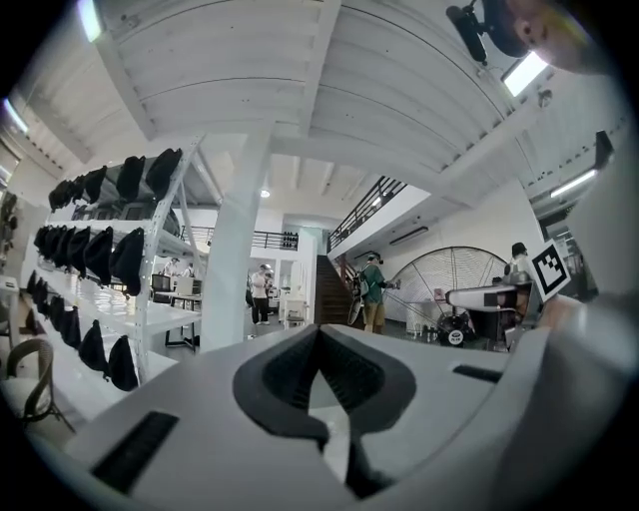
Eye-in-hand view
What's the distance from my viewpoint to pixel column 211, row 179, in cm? The depth is 77.6 cm.
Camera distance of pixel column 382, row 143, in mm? Maybe 1418 mm.
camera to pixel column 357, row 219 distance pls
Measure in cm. It's about 473.2 cm away.
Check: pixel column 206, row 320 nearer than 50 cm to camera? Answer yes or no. No.
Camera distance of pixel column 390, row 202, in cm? Approximately 285.2 cm.
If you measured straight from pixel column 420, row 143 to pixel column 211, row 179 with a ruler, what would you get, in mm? Best guess: 2111 mm.
